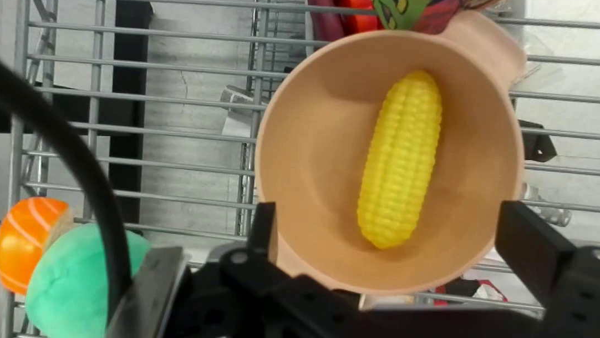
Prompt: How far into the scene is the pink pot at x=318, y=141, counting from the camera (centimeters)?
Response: Somewhere near 22 centimeters.

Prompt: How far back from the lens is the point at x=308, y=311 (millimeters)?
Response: Estimated at 84 millimeters.

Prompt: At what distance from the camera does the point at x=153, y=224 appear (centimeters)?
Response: Maybe 100 centimeters.

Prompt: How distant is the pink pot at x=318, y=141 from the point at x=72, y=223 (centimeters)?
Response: Roughly 17 centimeters in a straight line.

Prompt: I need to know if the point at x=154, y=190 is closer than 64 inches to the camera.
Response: yep

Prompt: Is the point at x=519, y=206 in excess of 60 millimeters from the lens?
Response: yep

